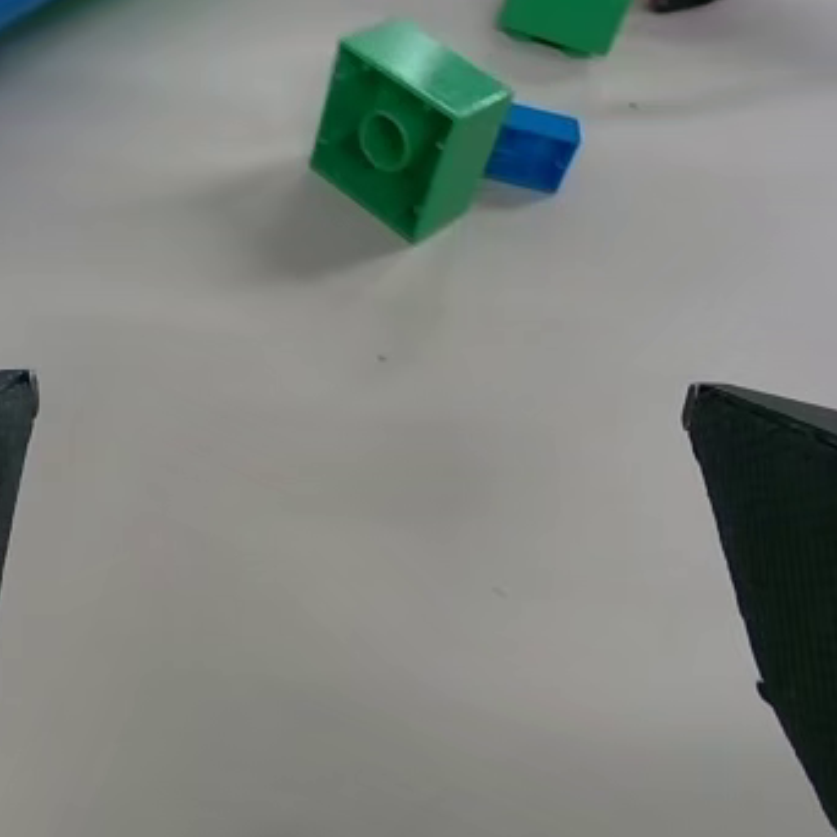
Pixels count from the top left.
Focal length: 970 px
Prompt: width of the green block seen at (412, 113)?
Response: approx. 3.8 centimeters

